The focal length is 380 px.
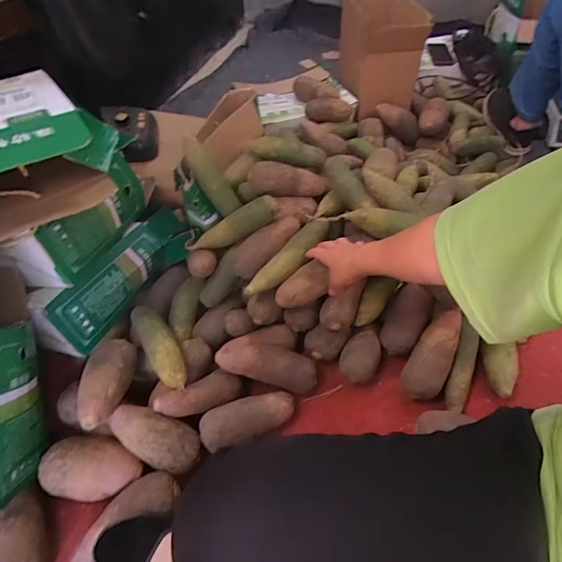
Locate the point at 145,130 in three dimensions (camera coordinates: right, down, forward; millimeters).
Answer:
(-369, -409, 1020)

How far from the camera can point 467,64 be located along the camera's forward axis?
141.9 cm

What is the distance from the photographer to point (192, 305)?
791 mm

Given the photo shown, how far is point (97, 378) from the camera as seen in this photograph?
62.6 cm

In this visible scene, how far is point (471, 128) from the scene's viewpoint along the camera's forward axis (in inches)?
48.23

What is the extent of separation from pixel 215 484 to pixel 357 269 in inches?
14.43

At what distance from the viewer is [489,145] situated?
44.74 inches

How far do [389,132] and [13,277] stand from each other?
112.7cm

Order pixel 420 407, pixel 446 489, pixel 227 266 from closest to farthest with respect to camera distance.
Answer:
pixel 446 489 → pixel 420 407 → pixel 227 266

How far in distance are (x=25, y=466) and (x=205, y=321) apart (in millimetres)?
372

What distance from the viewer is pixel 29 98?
605 mm

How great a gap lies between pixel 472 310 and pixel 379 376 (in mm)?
430

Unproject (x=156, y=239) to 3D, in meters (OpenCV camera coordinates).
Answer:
(-0.275, -0.091, 0.832)

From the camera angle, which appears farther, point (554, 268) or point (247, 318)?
point (247, 318)

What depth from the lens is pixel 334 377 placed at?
76.0 cm

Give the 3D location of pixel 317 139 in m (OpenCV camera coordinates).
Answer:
(0.107, -0.416, 1.105)

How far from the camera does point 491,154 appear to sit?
1.103m

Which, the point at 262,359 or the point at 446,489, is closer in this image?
the point at 446,489

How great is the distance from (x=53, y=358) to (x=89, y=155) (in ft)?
1.324

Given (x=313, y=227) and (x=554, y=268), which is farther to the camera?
(x=313, y=227)

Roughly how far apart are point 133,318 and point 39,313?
16.9 centimetres

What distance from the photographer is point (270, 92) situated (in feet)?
4.306

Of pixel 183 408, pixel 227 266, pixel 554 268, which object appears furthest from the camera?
pixel 227 266
